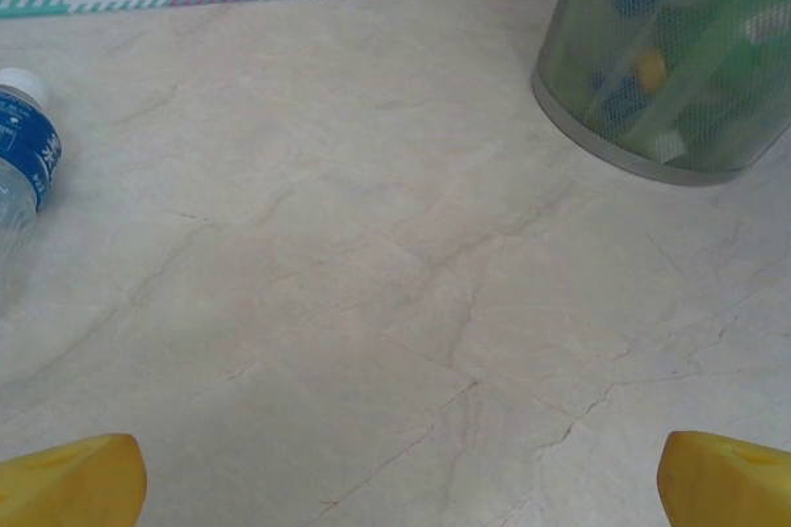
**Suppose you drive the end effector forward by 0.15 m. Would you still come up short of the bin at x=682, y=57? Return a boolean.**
True

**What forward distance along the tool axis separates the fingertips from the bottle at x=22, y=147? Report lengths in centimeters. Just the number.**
19.9

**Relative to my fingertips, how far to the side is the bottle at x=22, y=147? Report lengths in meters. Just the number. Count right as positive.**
-0.195

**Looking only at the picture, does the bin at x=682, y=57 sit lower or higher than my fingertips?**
Higher

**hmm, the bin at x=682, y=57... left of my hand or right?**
right

